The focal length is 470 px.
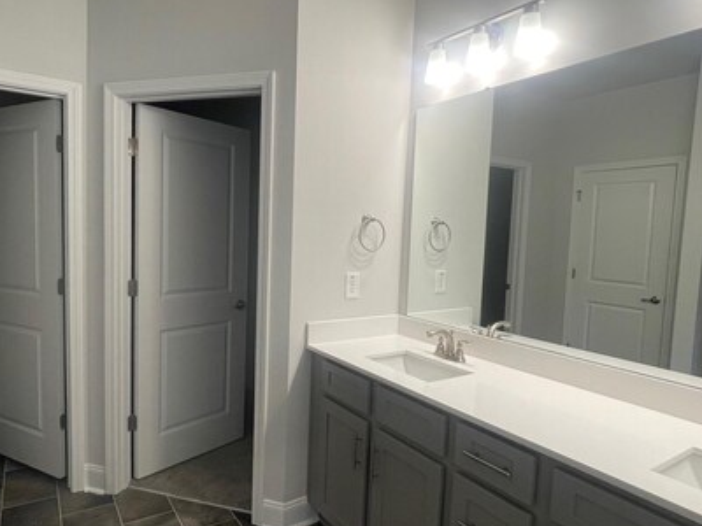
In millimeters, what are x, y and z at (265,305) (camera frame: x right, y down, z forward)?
(-398, 195, 2086)

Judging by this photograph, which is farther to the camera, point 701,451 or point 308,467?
point 308,467

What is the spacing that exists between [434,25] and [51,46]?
182 cm

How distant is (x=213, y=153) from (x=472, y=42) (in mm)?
1461

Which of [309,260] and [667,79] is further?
[309,260]

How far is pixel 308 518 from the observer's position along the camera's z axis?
2.20m

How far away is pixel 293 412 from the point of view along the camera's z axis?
2.14m

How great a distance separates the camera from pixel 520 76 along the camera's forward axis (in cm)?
196

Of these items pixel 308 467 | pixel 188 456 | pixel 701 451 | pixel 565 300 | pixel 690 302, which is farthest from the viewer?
pixel 188 456

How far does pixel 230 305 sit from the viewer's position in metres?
2.83

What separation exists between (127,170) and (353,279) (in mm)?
1232

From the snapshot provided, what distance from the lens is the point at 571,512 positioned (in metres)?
1.16

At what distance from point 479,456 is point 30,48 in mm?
2511

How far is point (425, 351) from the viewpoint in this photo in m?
2.17

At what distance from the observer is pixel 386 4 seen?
228 cm

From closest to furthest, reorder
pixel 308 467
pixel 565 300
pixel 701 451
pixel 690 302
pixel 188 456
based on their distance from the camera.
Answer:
pixel 701 451 < pixel 690 302 < pixel 565 300 < pixel 308 467 < pixel 188 456

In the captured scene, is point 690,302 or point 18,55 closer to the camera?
point 690,302

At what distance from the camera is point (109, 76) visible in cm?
215

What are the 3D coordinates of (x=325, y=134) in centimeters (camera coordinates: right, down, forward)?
(-13, -58, 209)

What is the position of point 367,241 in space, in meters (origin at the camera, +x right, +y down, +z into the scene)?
(0.06, -0.11, 2.30)

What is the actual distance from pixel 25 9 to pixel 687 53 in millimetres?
2621

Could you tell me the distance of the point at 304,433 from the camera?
2168mm

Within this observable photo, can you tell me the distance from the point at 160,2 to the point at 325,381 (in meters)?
1.89
